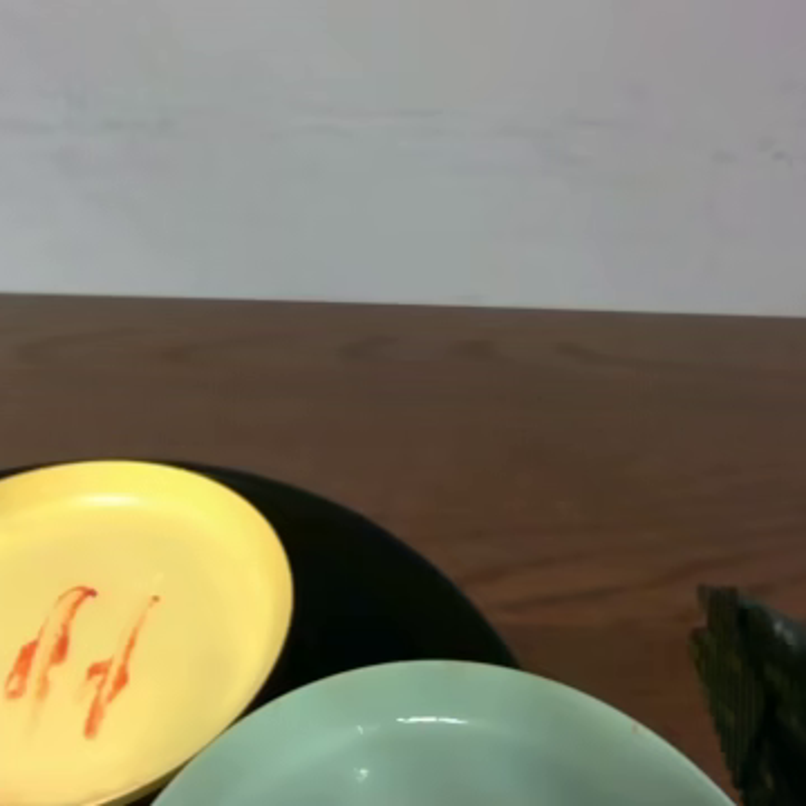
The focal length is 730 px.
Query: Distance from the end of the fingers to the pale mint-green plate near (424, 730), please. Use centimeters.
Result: about 18.2 centimetres
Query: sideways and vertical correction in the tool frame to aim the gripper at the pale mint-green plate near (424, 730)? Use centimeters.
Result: right: 3.6 centimetres; down: 13.9 centimetres
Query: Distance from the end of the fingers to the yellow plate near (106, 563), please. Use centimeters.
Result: about 26.0 centimetres
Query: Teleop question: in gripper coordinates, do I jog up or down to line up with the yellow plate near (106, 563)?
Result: down
